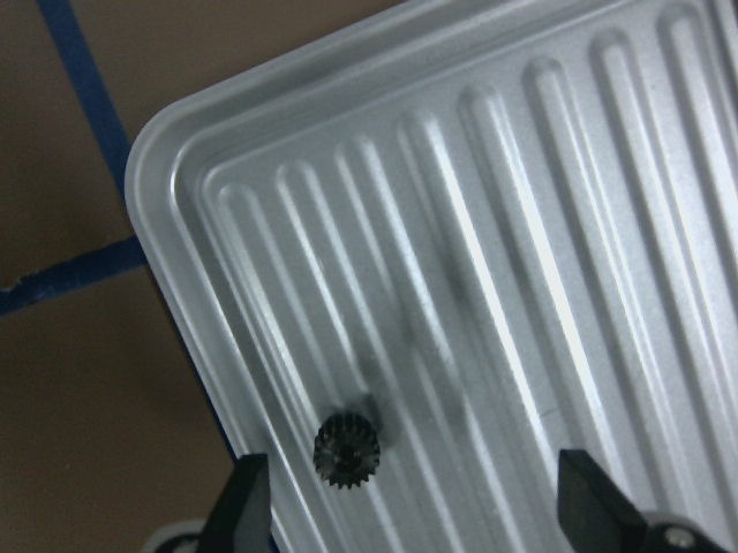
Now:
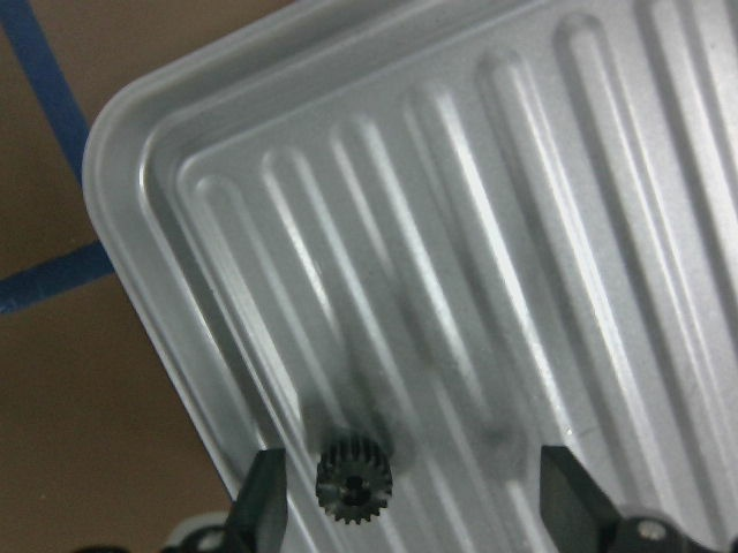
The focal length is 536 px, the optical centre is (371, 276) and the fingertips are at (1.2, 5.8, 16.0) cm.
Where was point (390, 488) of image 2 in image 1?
[378, 458]
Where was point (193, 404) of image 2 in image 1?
[209, 382]
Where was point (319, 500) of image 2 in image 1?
[316, 467]
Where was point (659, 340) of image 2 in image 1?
[610, 333]
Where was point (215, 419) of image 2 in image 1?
[227, 396]
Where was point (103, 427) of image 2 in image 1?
[127, 402]
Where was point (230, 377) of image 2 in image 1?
[241, 359]
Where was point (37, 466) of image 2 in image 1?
[64, 438]
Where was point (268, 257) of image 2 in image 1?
[278, 254]
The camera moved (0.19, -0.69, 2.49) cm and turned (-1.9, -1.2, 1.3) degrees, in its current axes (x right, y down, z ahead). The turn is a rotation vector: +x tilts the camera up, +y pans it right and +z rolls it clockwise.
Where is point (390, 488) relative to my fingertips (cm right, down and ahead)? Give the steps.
In image 1: (378, 458)
Lens distortion: small
Corrected for the turn = (378, 458) rotated by (1.9, 1.2, -1.3) degrees = (393, 438)
Parallax in y = 438 − 488 = -50 px
Pixels from centre = 438 − 276 = 162 px
Depth = (focal length × move down − pixels from centre × move ahead) / parallax = (536 × (-0.69) − 162 × 2.49) / (-50) = (-369.84 − 403.38) / (-50) = -773.22 / (-50) = 15.5 cm
Right of the camera = (x − centre x) × depth / focal length = (390 − 371) × 15.5 / 536 = 0.5 cm
Down from the camera = (y − centre y) × depth / focal length = (488 − 276) × 15.5 / 536 = 6.1 cm
Offset = (right, down, depth) − fingertips = (0.5, 6.1, 15.5) − (1.2, 5.8, 16.0) = (-0.7, 0.3, -0.5) cm
Between the fingers? yes
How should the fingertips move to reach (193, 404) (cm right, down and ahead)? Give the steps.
In image 1: (209, 382)
Lens distortion: small
Corrected for the turn = (209, 382) rotated by (1.9, 1.2, -1.3) degrees = (224, 367)
Parallax in y = 367 − 404 = -37 px
Pixels from centre = 367 − 276 = 91 px
Depth = (focal length × move down − pixels from centre × move ahead) / parallax = (536 × (-0.69) − 91 × 2.49) / (-37) = (-369.84 − 226.59) / (-37) = -596.43 / (-37) = 16.1 cm
Right of the camera = (x − centre x) × depth / focal length = (193 − 371) × 16.1 / 536 = -5.3 cm
Down from the camera = (y − centre y) × depth / focal length = (404 − 276) × 16.1 / 536 = 3.8 cm
Offset = (right, down, depth) − fingertips = (-5.3, 3.8, 16.1) − (1.2, 5.8, 16.0) = (-6.5, -2.0, 0.1) cm
Between the fingers? no
